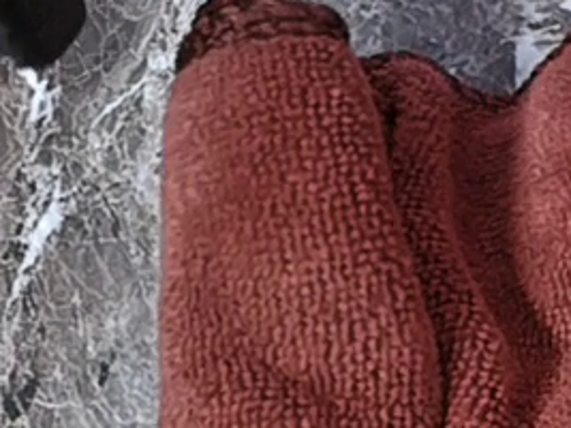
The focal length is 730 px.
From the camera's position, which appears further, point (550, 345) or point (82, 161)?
point (82, 161)

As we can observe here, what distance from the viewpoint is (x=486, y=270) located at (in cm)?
9.5

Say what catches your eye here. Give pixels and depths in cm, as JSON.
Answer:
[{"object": "thick roll", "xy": [287, 364], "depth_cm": 8.3}]

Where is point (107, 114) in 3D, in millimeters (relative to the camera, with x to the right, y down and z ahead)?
(-44, -25, 179)

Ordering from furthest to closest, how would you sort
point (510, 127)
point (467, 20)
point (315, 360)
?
point (467, 20)
point (510, 127)
point (315, 360)

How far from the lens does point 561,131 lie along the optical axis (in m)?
0.095

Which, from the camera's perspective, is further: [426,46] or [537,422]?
[426,46]

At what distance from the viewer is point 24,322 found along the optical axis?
0.172 meters

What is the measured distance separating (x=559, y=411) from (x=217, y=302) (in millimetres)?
44

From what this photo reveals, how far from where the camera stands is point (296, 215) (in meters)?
0.084

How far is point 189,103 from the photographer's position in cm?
9.3

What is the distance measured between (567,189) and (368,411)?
4.0 centimetres

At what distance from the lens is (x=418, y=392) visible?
0.083 meters

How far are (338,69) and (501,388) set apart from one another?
4.4cm

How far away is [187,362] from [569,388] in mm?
47

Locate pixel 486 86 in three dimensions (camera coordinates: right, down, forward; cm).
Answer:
(3.6, -2.3, 12.5)

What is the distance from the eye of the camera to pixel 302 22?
93mm

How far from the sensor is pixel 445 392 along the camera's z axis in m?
0.087
